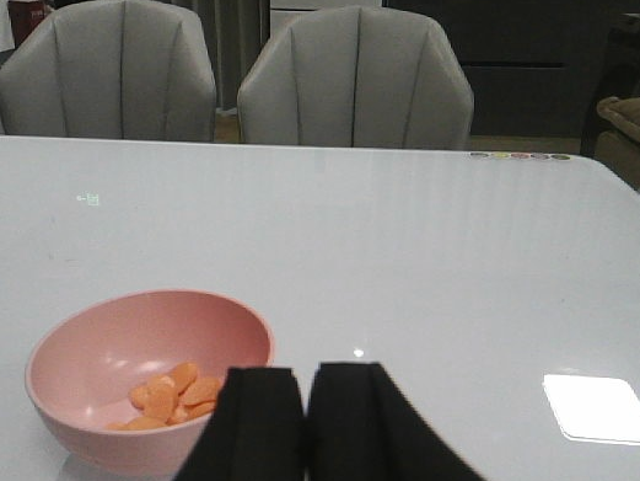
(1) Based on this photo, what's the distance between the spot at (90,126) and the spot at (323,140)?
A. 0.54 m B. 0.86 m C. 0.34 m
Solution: A.
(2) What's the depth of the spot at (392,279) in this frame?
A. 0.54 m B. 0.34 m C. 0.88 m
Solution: A.
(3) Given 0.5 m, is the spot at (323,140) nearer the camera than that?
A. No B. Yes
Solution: A.
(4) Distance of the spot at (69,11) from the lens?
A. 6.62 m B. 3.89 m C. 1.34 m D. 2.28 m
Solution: C.
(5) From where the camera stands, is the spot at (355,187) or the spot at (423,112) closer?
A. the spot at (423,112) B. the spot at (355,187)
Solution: B.
